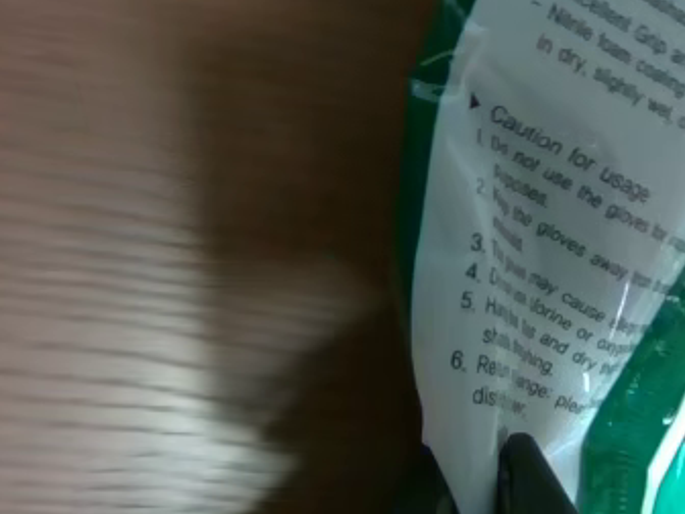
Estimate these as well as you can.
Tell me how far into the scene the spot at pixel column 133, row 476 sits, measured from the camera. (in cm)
13.6 centimetres.
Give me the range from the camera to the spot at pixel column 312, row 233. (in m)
0.126 metres.
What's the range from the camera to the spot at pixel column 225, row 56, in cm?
12.0 centimetres.
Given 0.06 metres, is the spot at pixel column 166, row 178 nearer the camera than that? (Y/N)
N.
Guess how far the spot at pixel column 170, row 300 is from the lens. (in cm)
12.9 centimetres.
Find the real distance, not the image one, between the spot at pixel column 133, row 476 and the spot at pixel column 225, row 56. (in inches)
3.2 inches.
